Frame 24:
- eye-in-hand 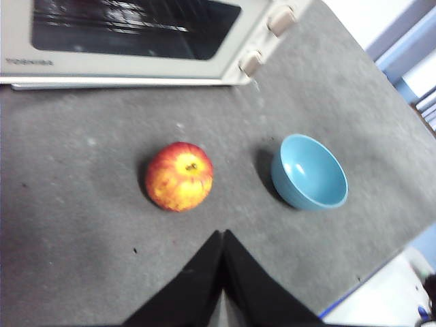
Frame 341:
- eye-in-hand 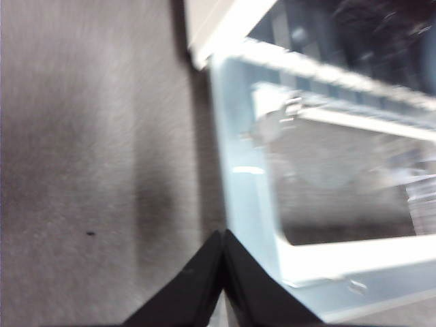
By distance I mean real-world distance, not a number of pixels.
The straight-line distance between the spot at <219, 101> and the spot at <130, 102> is 6.1 cm.
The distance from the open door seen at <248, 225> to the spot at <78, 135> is 11.1 cm.
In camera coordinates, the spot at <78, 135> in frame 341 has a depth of 18.1 cm.
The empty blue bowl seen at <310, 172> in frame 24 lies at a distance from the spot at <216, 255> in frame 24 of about 42.9 cm.
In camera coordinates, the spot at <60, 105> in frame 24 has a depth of 36.3 cm.
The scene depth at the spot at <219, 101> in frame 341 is 18.9 cm.
